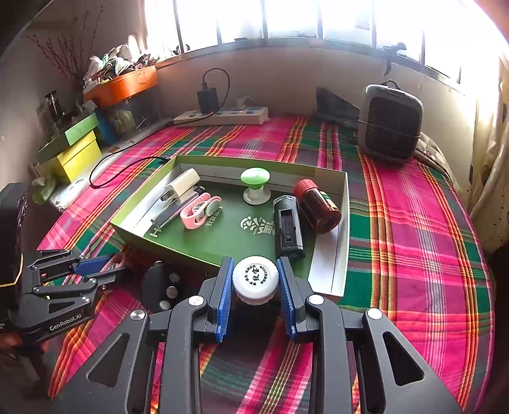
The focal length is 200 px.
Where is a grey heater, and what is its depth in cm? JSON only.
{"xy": [389, 127], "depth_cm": 24.6}
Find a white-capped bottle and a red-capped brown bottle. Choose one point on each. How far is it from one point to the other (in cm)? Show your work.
White-capped bottle: pixel (254, 279), depth ≈ 10.7 cm
Red-capped brown bottle: pixel (319, 207), depth ≈ 18.0 cm
Offset in the image plane ≈ 7.6 cm
Depth offset = 18.0 − 10.7 = 7.3 cm
Distance = √(offset in the image plane² + depth offset²) = √(7.6² + 7.3²) = 10.5 cm
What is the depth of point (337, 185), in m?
0.219
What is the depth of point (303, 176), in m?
0.228
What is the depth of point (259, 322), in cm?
14.1
